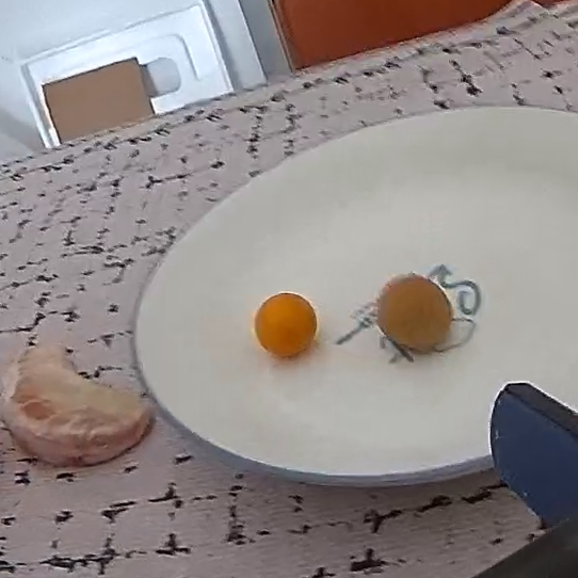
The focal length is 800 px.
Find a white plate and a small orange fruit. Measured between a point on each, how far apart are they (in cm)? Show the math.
White plate: pixel (562, 236), depth ~ 29.0 cm
Small orange fruit: pixel (284, 322), depth ~ 28.3 cm
Difference across the image ~ 11.3 cm
Depth difference = 29.0 - 28.3 = 0.7 cm
Distance = sqrt(difference across the image**2 + depth difference**2) = sqrt(11.3**2 + 0.7**2) = 11.3 cm
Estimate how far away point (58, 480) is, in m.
0.285
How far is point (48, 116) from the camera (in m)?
1.850
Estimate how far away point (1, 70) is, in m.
1.870
